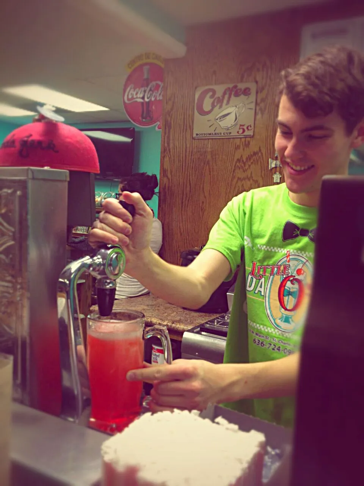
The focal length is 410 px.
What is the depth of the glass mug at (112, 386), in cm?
60.9
